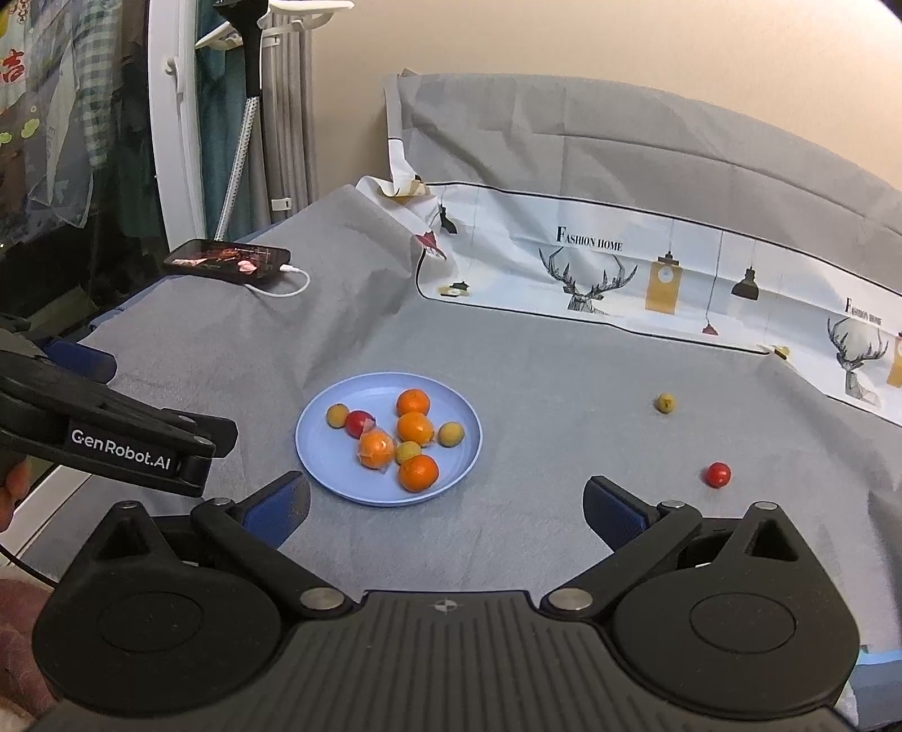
### Who's closer to the camera, the small yellow fruit at column 665, row 402 or the phone at column 204, row 258?
In the comparison between the small yellow fruit at column 665, row 402 and the phone at column 204, row 258, the closer to the camera is the phone.

### Estimate how far from the lens the blue plate is. (in m)
The z-distance from the camera to the blue plate is 0.438m.

### Would the blue plate go between two walls 0.46m apart? True or false?
true

